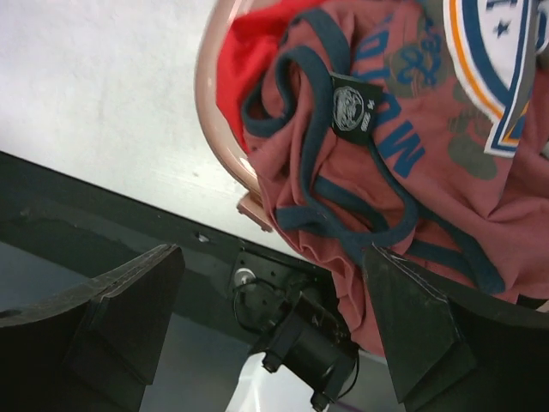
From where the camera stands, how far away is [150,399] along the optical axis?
49.6cm

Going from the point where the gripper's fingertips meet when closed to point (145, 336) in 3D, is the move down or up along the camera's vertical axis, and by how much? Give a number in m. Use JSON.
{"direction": "down", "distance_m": 0.025}

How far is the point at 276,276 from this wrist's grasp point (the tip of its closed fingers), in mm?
261

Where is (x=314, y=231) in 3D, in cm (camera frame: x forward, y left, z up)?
(26.2, -3.2, -2.1)

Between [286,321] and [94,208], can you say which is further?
[94,208]

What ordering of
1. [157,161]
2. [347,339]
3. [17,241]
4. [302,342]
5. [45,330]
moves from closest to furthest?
[45,330] → [302,342] → [347,339] → [157,161] → [17,241]

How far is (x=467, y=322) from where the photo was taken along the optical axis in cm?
7.2

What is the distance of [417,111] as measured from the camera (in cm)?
20.6

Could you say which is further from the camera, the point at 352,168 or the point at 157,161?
the point at 157,161

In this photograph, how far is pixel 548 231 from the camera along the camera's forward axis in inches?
7.53

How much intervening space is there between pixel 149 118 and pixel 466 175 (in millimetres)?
354

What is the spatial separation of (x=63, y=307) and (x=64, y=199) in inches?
18.01

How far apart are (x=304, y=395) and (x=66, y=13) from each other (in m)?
0.50

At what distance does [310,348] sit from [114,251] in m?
0.32

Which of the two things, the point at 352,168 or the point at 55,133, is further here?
the point at 55,133

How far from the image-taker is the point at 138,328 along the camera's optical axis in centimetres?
10.4

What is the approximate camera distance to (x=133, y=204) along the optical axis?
442mm

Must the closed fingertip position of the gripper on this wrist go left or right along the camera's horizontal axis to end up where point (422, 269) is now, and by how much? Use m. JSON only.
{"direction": "right", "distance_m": 0.051}

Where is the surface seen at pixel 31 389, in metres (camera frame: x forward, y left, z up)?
(0.061, 0.044, -0.034)

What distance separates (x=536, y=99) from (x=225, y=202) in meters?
0.31

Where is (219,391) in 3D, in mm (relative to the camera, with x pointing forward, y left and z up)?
(466, 75, -260)

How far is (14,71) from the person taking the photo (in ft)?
1.46

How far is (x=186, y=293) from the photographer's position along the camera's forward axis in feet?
1.47

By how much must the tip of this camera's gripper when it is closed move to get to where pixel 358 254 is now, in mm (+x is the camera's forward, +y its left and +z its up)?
(95, -65, -17)

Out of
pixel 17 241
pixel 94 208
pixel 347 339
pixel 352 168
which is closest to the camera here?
pixel 352 168

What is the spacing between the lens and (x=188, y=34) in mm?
386

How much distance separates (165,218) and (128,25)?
0.24 m
